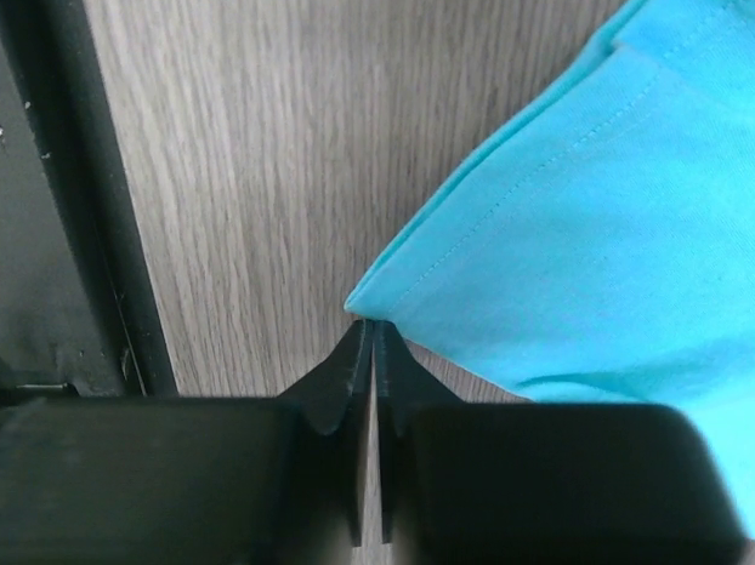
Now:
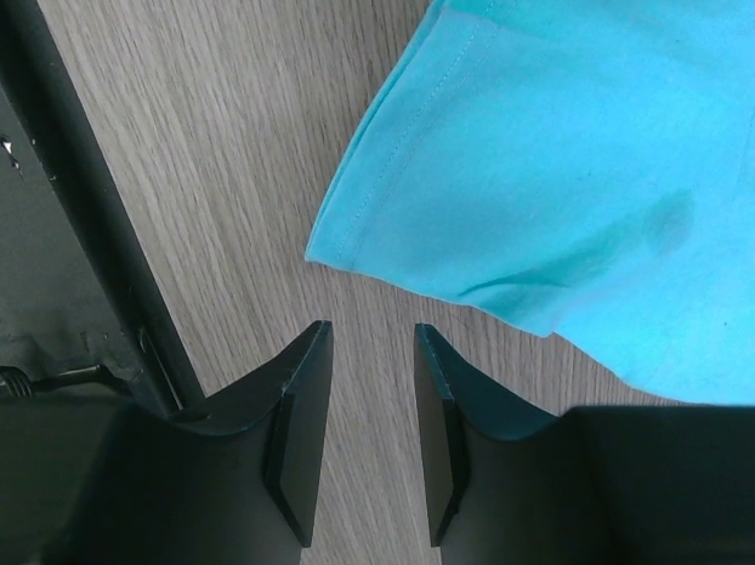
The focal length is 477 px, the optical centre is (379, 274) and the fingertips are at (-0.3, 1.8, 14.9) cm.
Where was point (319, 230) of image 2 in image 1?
[374, 281]
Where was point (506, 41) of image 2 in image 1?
[683, 102]
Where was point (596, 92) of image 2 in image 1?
out of view
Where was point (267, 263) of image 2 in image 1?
[300, 308]
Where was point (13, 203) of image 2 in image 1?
out of view
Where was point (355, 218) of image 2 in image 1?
[421, 278]
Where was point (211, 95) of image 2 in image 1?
[277, 91]
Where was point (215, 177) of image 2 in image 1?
[258, 195]
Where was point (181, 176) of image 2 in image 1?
[214, 185]
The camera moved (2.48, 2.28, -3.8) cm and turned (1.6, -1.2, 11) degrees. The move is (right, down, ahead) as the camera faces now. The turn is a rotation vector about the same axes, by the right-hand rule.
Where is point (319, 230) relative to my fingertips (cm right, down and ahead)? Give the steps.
Same point in image 1: (374, 281)
Lens distortion: small
Without the rotation = (374, 281) rotated by (-1.6, 1.2, -11) degrees = (387, 294)
Disparity in x = 387 − 319 = 68 px
Pixels from centre = 387 − 379 = 8 px
Depth = (focal length × move right − pixels from centre × move ahead) / disparity = (477 × 2.48 − 8 × (-3.8)) / 68 = (1182.96 − (-30.4)) / 68 = 1213.36 / 68 = 17.8 cm
Right of the camera = (x − centre x) × depth / focal length = (319 − 379) × 17.8 / 477 = -2.2 cm
Down from the camera = (y − centre y) × depth / focal length = (230 − 274) × 17.8 / 477 = -1.6 cm
Offset = (right, down, depth) − fingertips = (-2.2, -1.6, 17.8) − (-0.3, 1.8, 14.9) = (-1.9, -3.4, 2.9) cm
Is that point where the fingertips would close? no
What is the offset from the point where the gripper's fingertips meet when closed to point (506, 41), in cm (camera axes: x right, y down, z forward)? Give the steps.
Same point in image 1: (683, 102)
Lens distortion: small
Without the rotation = (683, 102) rotated by (-1.6, 1.2, -11) degrees = (656, 59)
Disparity in x = 656 − 506 = 150 px
Pixels from centre = 656 − 379 = 277 px
Depth = (focal length × move right − pixels from centre × move ahead) / disparity = (477 × 2.48 − 277 × (-3.8)) / 150 = (1182.96 − (-1052.6)) / 150 = 2235.56 / 150 = 14.9 cm
Right of the camera = (x − centre x) × depth / focal length = (506 − 379) × 14.9 / 477 = 4.0 cm
Down from the camera = (y − centre y) × depth / focal length = (41 − 274) × 14.9 / 477 = -7.3 cm
Offset = (right, down, depth) − fingertips = (4.0, -7.3, 14.9) − (-0.3, 1.8, 14.9) = (4.3, -9.1, 0.0) cm
Is that point where the fingertips would close? no
